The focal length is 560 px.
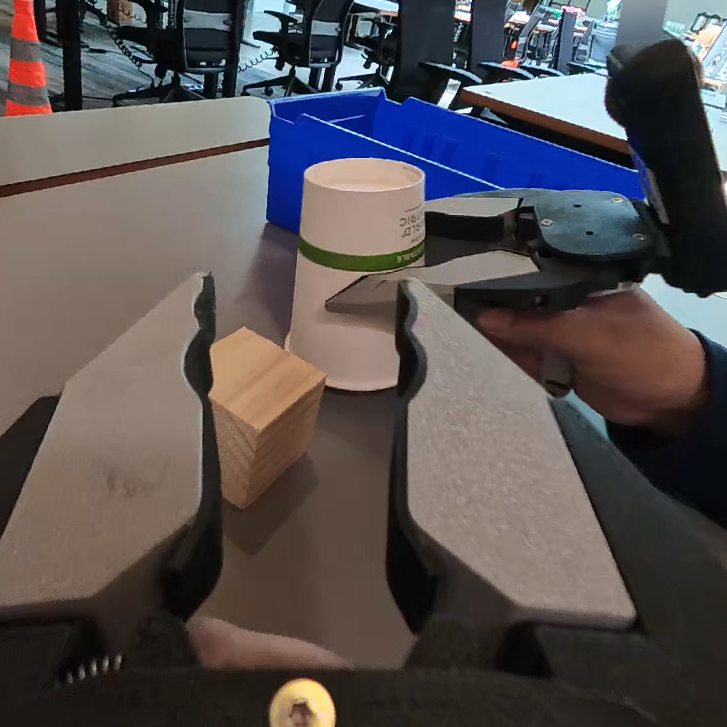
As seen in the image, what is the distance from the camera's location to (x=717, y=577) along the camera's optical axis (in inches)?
2.86

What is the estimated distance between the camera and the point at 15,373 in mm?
266

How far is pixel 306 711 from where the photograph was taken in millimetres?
54

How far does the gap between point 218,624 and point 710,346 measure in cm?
28.1

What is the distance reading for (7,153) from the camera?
1.526 feet

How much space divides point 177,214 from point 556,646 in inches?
18.07

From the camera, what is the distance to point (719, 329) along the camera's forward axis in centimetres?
54.1

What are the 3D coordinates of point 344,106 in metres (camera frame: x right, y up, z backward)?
(-0.022, 0.255, -0.530)

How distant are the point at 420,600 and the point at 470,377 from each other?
0.039 metres

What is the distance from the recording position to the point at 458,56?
4.433 metres

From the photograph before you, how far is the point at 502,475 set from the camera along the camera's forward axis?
8.2 cm

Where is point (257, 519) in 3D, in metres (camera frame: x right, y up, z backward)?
(-0.048, -0.066, -0.241)

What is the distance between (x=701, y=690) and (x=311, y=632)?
17.1cm

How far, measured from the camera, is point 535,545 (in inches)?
2.90
